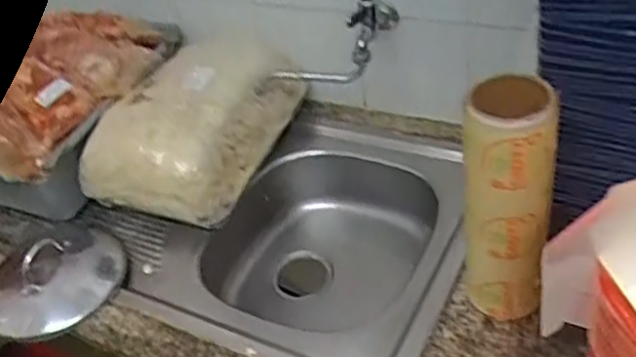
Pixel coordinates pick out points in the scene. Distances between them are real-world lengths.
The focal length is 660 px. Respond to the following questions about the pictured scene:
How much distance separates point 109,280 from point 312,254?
336 millimetres

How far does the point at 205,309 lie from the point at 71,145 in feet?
1.11

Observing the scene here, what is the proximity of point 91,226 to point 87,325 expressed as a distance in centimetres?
19.1

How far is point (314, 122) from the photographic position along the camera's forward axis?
3.734 ft

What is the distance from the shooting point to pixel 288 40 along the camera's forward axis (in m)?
1.12

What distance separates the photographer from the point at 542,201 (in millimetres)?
706

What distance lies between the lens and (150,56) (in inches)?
42.58

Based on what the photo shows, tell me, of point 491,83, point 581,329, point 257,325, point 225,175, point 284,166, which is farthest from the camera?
point 284,166

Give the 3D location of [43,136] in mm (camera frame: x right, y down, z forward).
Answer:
(-424, -65, 1011)

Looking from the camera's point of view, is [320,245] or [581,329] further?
[320,245]

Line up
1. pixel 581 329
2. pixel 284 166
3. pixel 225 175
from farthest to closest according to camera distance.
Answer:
1. pixel 284 166
2. pixel 225 175
3. pixel 581 329

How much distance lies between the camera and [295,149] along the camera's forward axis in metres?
1.14

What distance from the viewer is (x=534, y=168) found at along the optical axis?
2.165 ft

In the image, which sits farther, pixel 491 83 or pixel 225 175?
pixel 225 175

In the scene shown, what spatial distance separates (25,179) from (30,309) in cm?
21.4

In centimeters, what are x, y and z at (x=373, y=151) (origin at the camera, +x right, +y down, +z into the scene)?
(9.3, -4.5, 110.3)

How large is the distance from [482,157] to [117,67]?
0.68 meters

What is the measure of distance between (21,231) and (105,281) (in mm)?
184

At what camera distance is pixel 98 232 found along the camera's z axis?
1.05 m

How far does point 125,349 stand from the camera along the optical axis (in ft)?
2.87

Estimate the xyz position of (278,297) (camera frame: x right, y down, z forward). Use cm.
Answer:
(-6.6, 19.9, 110.2)

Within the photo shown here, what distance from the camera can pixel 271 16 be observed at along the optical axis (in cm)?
109.9

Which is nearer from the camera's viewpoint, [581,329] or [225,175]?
[581,329]
